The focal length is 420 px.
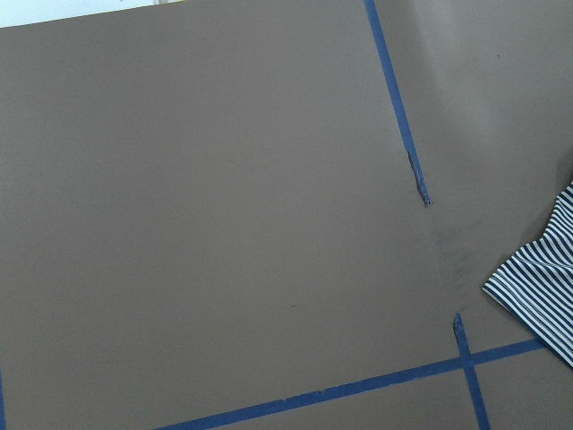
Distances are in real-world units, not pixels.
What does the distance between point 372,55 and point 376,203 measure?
15.7 centimetres

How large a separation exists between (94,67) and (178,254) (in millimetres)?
205

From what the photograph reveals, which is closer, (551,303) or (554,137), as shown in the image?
(551,303)

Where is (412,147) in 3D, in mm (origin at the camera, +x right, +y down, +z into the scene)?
(125, -69, 412)

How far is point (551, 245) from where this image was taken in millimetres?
397

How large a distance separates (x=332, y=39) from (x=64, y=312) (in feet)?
1.202

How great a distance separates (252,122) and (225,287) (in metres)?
0.161

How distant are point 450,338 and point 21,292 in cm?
38.7

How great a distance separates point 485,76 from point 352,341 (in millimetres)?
303

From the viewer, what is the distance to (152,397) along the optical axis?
356 millimetres

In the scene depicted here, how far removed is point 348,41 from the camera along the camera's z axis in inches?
16.91

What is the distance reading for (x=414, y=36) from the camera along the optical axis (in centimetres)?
43.5

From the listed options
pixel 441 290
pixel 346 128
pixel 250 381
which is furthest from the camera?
pixel 346 128

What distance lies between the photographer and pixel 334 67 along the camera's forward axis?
423mm

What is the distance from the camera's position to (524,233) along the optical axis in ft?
1.320

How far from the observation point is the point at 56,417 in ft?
1.145

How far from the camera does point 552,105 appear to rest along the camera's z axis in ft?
1.408

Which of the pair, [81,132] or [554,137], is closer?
[81,132]

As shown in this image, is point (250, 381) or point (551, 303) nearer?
point (250, 381)

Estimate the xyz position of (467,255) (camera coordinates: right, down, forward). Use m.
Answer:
(0.172, 0.037, 0.395)

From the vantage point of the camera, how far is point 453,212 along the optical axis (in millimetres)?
402

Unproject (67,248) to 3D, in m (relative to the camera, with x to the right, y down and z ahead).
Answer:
(-0.198, 0.029, 0.375)

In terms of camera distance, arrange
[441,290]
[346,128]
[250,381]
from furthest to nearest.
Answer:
[346,128], [441,290], [250,381]
